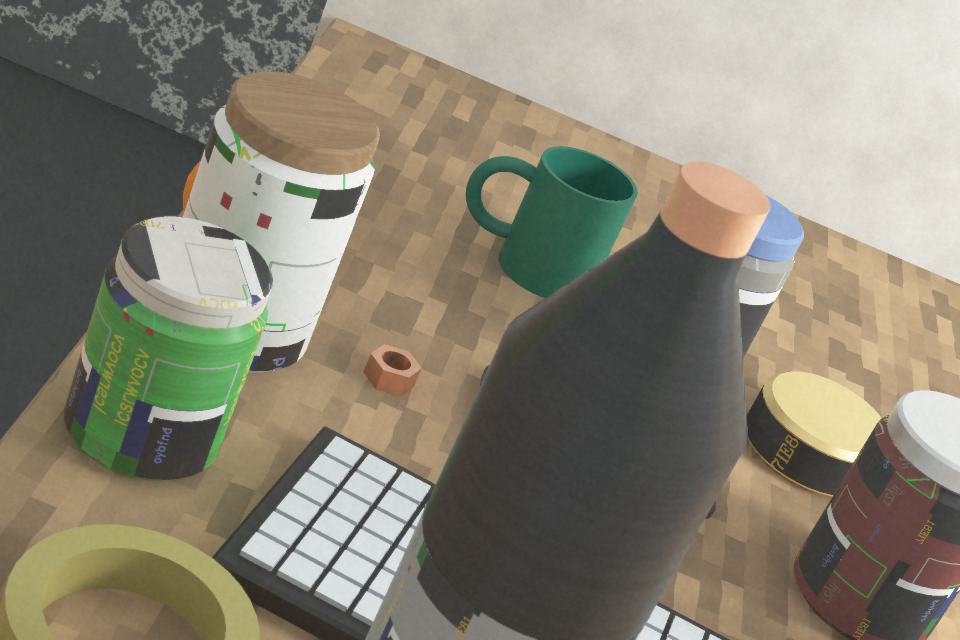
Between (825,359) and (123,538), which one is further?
(825,359)

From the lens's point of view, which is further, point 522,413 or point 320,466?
point 320,466

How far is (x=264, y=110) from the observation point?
2.773 feet

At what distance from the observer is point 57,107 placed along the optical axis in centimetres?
273.1

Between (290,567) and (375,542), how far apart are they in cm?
5.1

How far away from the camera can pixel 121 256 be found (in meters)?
0.764

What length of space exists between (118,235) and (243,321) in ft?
5.819

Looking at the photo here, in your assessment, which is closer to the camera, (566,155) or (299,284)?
(299,284)

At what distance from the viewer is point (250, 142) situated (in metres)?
0.838

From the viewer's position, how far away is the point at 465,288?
1065mm

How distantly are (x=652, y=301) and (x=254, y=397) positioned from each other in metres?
0.403

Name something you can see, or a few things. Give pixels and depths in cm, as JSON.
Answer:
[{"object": "nut", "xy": [392, 370], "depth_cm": 93.4}, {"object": "jar", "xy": [168, 348], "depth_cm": 75.9}]

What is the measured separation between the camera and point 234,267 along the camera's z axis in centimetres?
78.3

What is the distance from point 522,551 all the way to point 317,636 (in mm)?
231

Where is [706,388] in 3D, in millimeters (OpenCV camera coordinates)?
(71, 21, 535)

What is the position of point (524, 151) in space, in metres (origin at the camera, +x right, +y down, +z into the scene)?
(0.033, -0.124, 1.263)

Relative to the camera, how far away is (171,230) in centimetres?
79.0

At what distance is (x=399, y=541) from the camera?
2.672 ft
